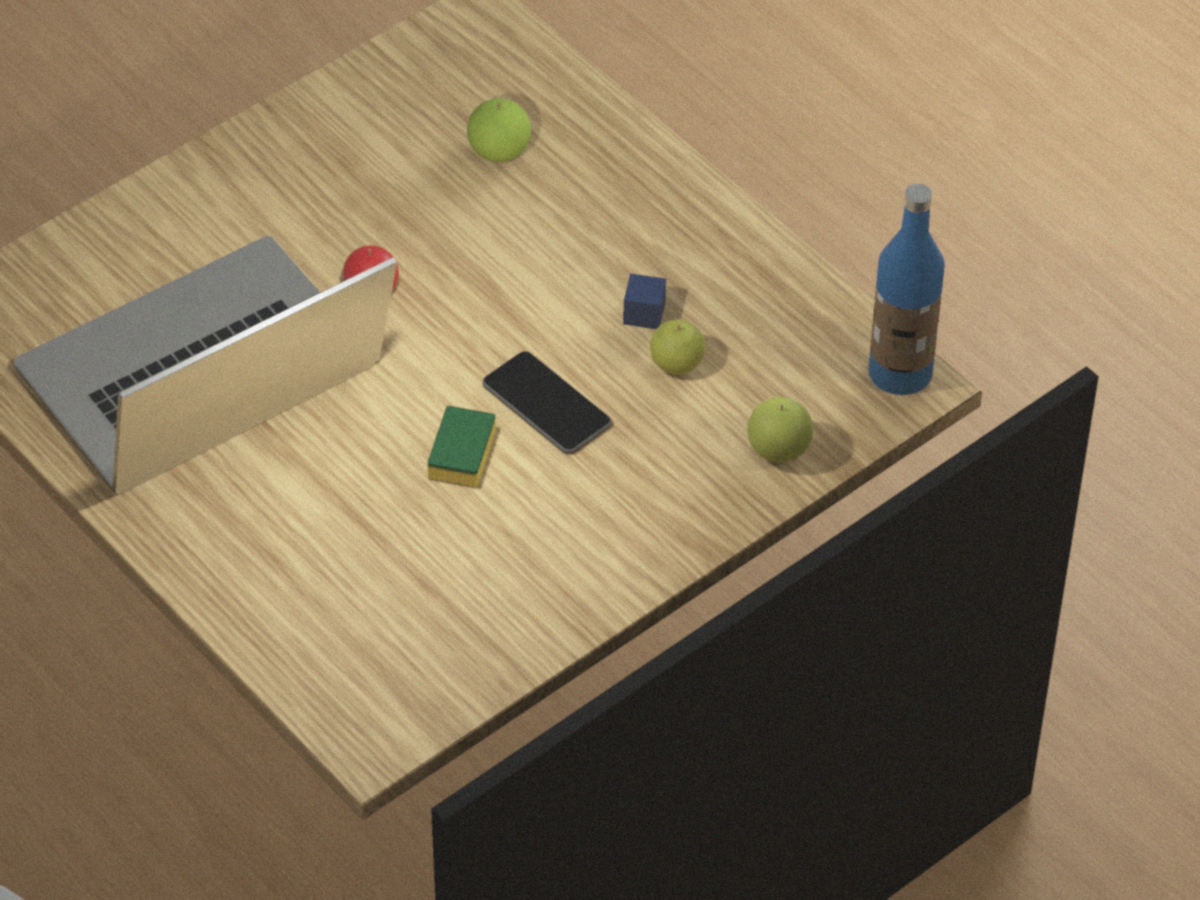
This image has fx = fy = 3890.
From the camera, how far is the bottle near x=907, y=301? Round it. 4.4 m.
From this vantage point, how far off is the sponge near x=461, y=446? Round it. 4.4 m.
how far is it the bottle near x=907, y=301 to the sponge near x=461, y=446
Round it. 0.5 m.
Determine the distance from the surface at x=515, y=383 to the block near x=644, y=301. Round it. 0.2 m.
